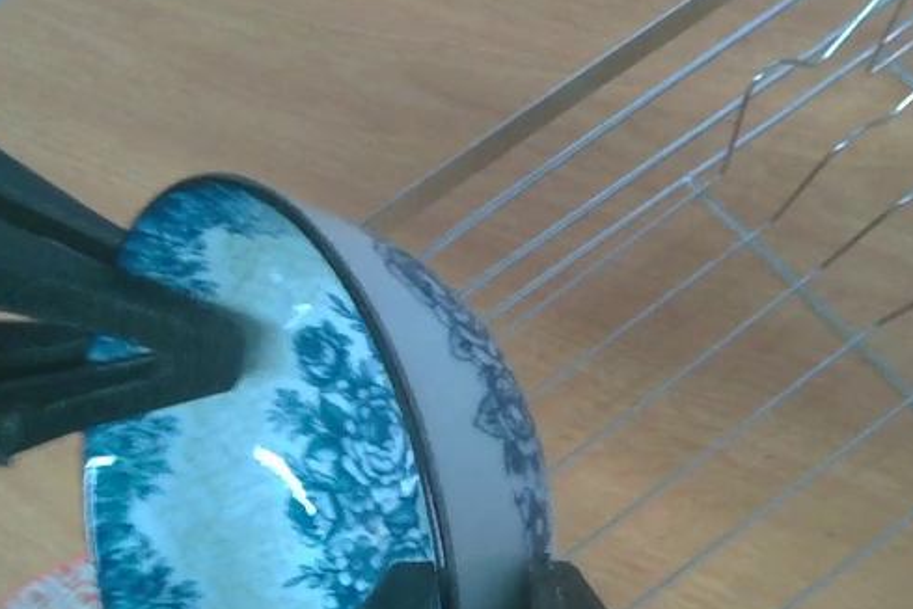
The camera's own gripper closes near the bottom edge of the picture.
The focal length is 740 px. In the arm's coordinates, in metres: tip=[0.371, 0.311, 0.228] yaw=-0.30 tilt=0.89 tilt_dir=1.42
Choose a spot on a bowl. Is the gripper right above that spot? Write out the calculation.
Bowl: at (369, 446)
Going straight down, the gripper lands at: (483, 602)
Error right in the picture ≈ -0.033 m
Error up in the picture ≈ 0.036 m
Picture right, in the arm's axes = (cos(yaw), sin(yaw)) = (cos(-0.30), sin(-0.30)) = (0.955, -0.296)
Picture up, in the arm's axes = (-sin(yaw), cos(yaw)) = (0.296, 0.955)
Move = error right × picture right + error up × picture up = -0.033 × (0.955, -0.296) + 0.036 × (0.296, 0.955) = (-0.021, 0.044) m
New position = tip + move = (0.371, 0.311) + (-0.021, 0.044) = (0.350, 0.355) m
Distance to move = √((-0.021)² + 0.044²) = 0.049 m
Lined up (within 0.02 m)? 0.049 ≥ 0.02, so no
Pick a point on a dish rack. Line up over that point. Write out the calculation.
Dish rack: at (779, 302)
Going straight down, the gripper lands at: (483, 602)
Error right in the picture ≈ 0.095 m
Error up in the picture ≈ 0.143 m
Picture right, in the arm's axes = (cos(yaw), sin(yaw)) = (cos(-0.30), sin(-0.30)) = (0.955, -0.296)
Picture up, in the arm's axes = (-sin(yaw), cos(yaw)) = (0.296, 0.955)
Move = error right × picture right + error up × picture up = 0.095 × (0.955, -0.296) + 0.143 × (0.296, 0.955) = (0.133, 0.108) m
New position = tip + move = (0.371, 0.311) + (0.133, 0.108) = (0.504, 0.419) m
Distance to move = √(0.133² + 0.108²) = 0.171 m
Already lined up (within 0.02 m)? 0.171 ≥ 0.02, so no
